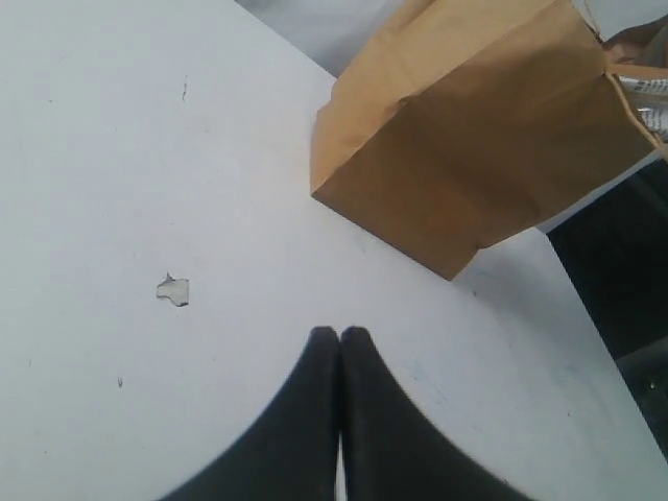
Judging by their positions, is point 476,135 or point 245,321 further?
point 476,135

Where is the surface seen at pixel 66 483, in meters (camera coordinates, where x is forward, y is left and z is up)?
(0.209, 0.107, -0.104)

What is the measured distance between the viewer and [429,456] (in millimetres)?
69

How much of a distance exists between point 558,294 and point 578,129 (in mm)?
529

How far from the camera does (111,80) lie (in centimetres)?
39.0

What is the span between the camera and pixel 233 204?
0.40m

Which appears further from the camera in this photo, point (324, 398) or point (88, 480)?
point (88, 480)

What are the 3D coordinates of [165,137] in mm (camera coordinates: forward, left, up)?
(394, 128, 69)

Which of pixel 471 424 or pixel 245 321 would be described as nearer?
pixel 245 321

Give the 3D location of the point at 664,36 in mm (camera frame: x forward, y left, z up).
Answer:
(450, -288, 166)

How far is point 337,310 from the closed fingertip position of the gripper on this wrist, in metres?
0.29

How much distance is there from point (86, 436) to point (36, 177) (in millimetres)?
146

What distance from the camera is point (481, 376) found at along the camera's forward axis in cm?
51.1

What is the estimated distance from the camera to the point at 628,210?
2.39 metres

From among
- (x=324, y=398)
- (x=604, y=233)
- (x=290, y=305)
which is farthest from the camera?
(x=604, y=233)

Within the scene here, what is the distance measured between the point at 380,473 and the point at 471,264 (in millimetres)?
647

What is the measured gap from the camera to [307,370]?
0.10 meters

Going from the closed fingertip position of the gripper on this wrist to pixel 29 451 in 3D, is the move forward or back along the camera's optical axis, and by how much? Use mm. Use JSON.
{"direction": "forward", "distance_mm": 87}

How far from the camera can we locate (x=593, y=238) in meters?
2.49

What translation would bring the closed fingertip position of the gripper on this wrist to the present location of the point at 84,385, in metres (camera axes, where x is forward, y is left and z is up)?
(0.118, 0.116, -0.041)

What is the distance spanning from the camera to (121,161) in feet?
1.13

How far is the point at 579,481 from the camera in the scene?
1.691 feet

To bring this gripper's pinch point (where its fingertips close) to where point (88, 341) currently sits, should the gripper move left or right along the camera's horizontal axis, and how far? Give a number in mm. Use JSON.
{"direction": "left", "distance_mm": 120}

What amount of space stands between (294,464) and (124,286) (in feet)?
0.81

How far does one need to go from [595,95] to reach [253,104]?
31.2 cm

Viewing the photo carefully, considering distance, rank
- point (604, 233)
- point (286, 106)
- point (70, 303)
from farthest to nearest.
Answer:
point (604, 233), point (286, 106), point (70, 303)

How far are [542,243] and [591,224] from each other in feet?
5.53
